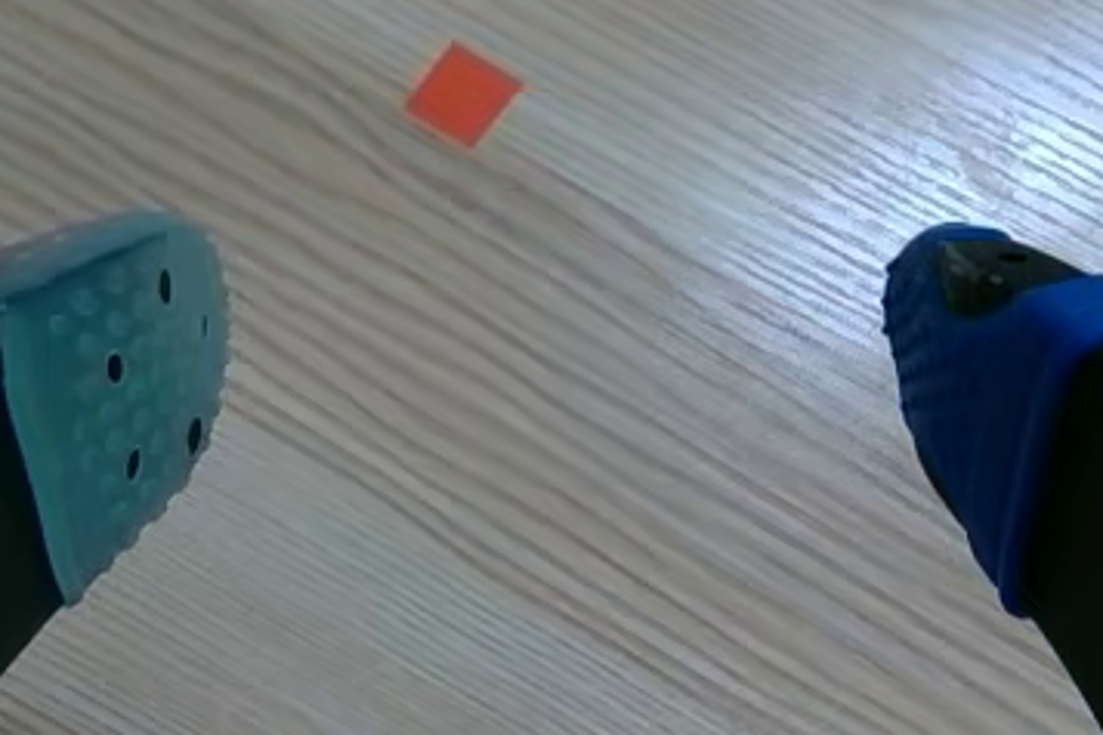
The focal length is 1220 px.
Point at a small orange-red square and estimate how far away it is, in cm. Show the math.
Location: (468, 94)
Edge pixels: (427, 72), (497, 118)
Span in pixels = √((497 - 427)² + (118 - 72)²) = 84 px
Actual span ≈ 2.0 cm
Distance from the camera = focal length · actual span / span in pixels = 1220 · 2.0 / 84 = 29.0 cm
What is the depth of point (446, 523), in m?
0.251
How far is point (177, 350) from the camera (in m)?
0.119
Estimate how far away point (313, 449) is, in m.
0.253
